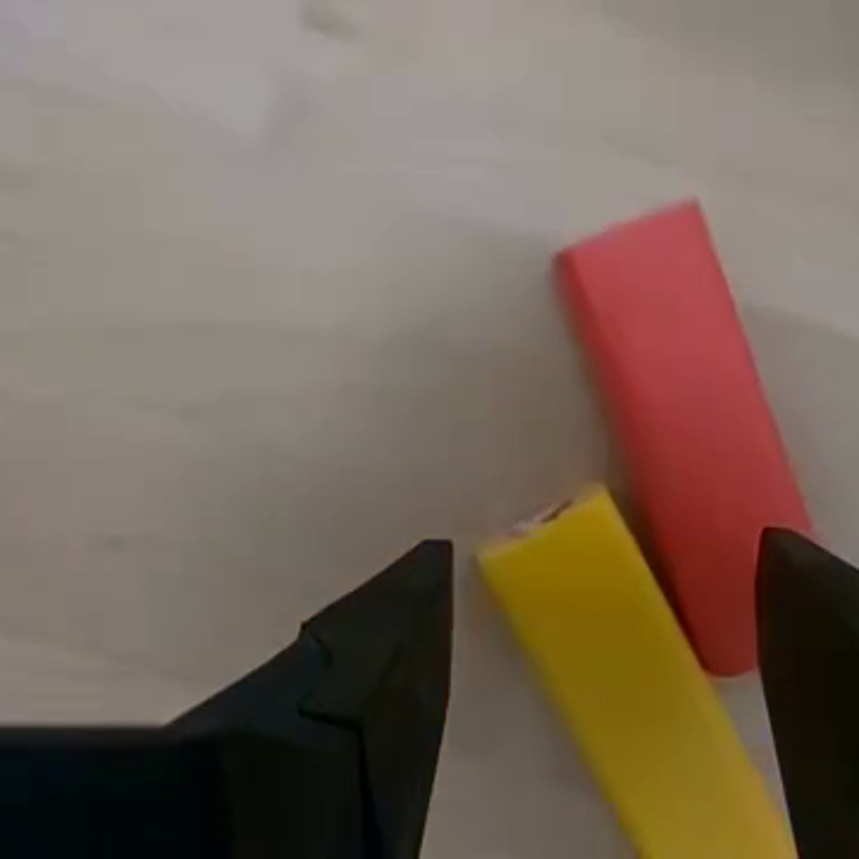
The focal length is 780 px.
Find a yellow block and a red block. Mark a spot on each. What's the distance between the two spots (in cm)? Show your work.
Yellow block: at (569, 576), depth: about 12.1 cm
Red block: at (643, 277), depth: about 11.8 cm
Difference in the image plane: about 4.7 cm
Depth difference = 12.1 - 11.8 = 0.3 cm
Total distance = sqrt(difference in the image plane^2 + depth difference^2) = sqrt(4.7^2 + 0.3^2) = 4.7 cm
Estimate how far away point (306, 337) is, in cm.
13.3
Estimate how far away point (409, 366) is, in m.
0.133
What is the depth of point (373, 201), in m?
0.131
